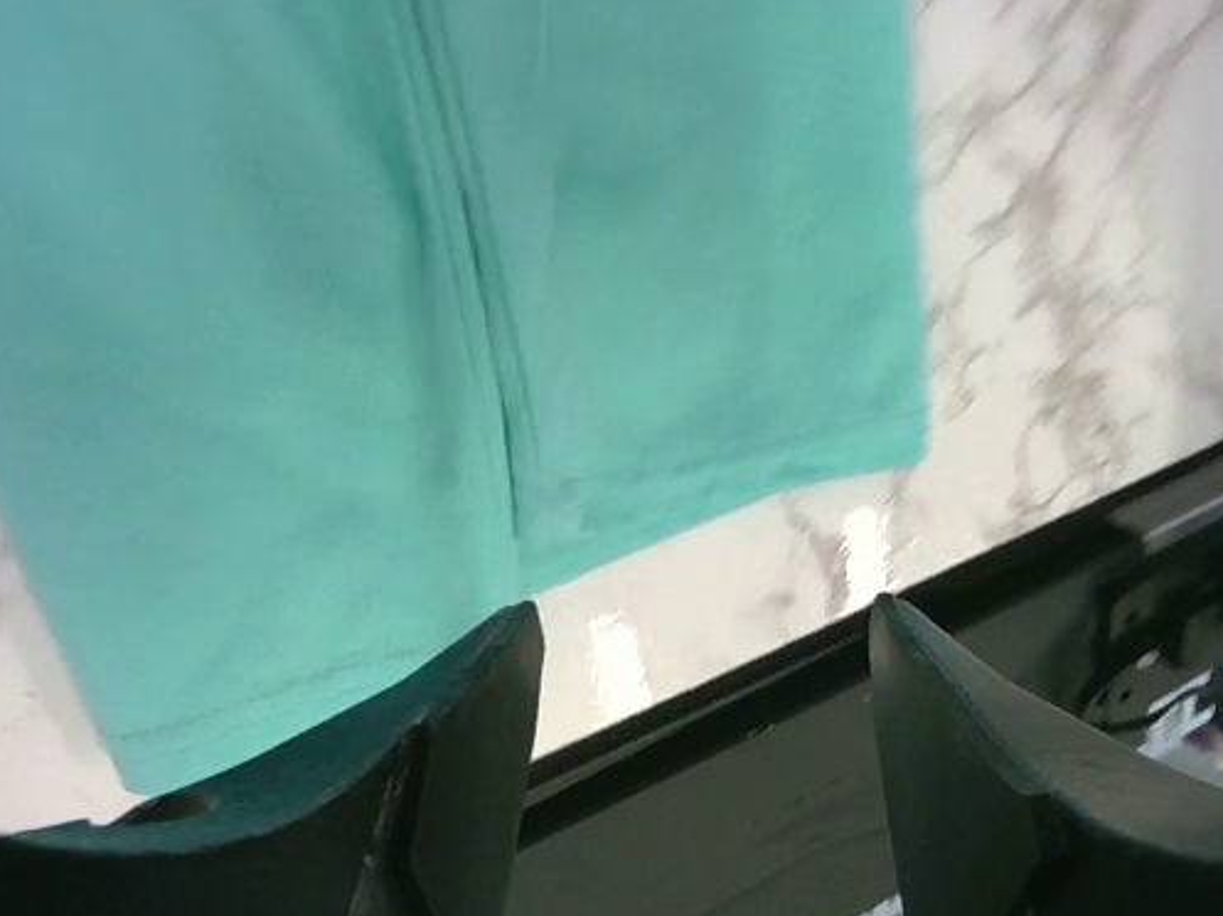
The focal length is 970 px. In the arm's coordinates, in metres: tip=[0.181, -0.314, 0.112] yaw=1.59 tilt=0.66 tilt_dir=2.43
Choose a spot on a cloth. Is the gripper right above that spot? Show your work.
Cloth: pixel (387, 269)
Where the gripper would land: (506, 436)
Error right in the picture ≈ -0.023 m
Error up in the picture ≈ 0.041 m
Picture right, in the arm's axes = (cos(yaw), sin(yaw)) = (cos(1.59), sin(1.59)) = (-0.019, 1.000)
Picture up, in the arm's axes = (-sin(yaw), cos(yaw)) = (-1.000, -0.019)
Move = error right × picture right + error up × picture up = -0.023 × (-0.019, 1.000) + 0.041 × (-1.000, -0.019) = (-0.041, -0.024) m
Target = tip + move = (0.181, -0.314) + (-0.041, -0.024) = (0.140, -0.338) m
Length of the move = √((-0.041)² + (-0.024)²) = 0.048 m
Lined up (within 0.02 m)? 0.048 ≥ 0.02, so no
